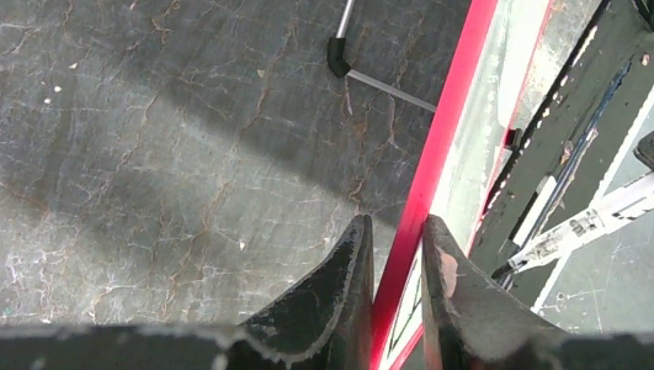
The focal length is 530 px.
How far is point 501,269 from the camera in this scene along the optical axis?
44.9 centimetres

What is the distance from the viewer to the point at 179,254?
329mm

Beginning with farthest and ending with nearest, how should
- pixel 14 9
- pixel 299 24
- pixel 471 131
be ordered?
1. pixel 299 24
2. pixel 14 9
3. pixel 471 131

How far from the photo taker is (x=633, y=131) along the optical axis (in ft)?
1.635

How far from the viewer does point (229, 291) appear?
0.348m

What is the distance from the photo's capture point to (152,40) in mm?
294

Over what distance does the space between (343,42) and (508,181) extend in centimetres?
19.5

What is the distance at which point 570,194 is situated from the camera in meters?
0.474

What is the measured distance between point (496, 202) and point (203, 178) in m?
0.243

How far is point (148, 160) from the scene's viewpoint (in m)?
0.308

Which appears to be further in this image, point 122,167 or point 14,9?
point 122,167

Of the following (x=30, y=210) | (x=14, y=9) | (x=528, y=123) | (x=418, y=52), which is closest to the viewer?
(x=14, y=9)

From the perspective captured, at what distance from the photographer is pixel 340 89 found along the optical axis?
0.349 m

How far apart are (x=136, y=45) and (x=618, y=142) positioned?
0.437m

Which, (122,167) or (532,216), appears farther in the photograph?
(532,216)

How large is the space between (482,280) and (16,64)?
0.850 feet

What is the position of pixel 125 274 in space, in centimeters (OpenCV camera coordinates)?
(-11.1, 4.9, 31.8)

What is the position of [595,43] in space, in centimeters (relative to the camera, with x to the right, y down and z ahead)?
(24.3, -12.8, 44.8)

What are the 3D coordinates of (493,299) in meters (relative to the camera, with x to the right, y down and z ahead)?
(0.028, 0.019, 0.087)

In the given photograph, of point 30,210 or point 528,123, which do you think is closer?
point 30,210

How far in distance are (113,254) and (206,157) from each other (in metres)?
0.072

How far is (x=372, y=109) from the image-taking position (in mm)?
362

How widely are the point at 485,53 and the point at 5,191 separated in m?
0.248
